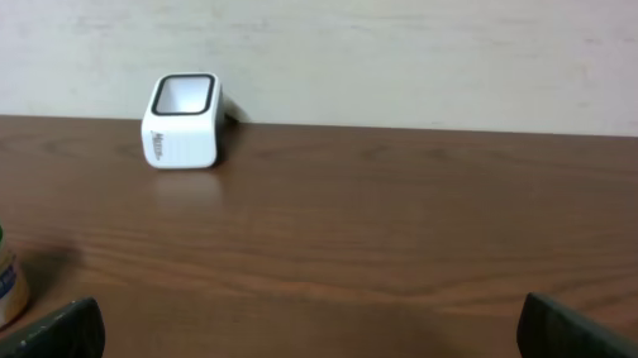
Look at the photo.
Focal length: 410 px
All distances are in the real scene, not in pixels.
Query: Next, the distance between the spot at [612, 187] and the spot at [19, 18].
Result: 32 inches.
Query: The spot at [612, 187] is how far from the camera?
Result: 18 inches.
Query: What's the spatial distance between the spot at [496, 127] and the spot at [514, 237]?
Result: 10 inches.
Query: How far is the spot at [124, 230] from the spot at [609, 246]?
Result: 18 inches.
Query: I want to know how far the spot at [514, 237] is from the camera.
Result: 15 inches.
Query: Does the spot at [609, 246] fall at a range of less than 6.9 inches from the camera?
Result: No.
